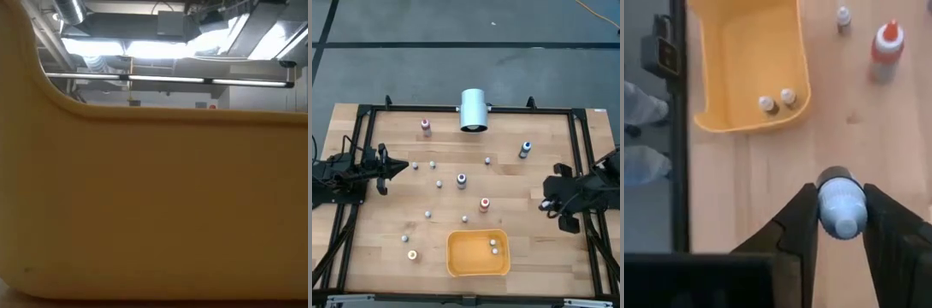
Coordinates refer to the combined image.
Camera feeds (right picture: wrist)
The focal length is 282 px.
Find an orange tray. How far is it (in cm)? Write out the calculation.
Position in the image: (739, 78)
Edge pixels: (702, 66), (807, 61)
Span in the image = sqrt((807 - 702)**2 + (66 - 61)**2) = 105 px
True span ~ 14.0 cm
Depth = focal length * true span / span in the image = 282 * 14.0 / 105 = 37.6 cm
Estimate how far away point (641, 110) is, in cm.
109.6
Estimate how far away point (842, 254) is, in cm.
35.9
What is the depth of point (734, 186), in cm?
39.2
